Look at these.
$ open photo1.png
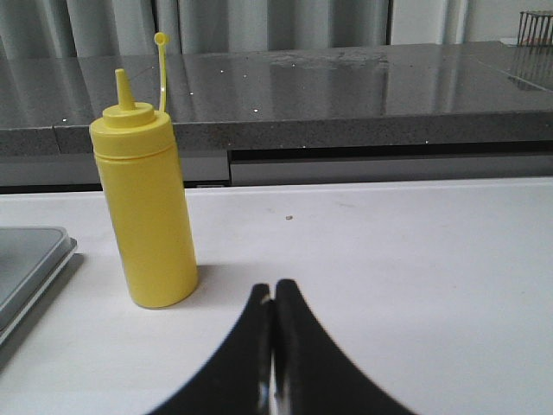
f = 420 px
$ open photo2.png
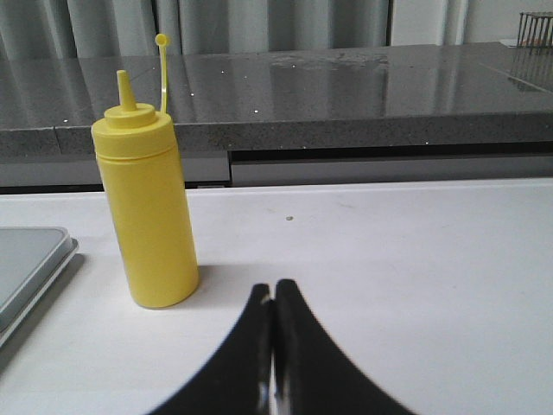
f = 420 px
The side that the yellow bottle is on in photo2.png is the left.
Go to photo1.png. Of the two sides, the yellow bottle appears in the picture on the left.
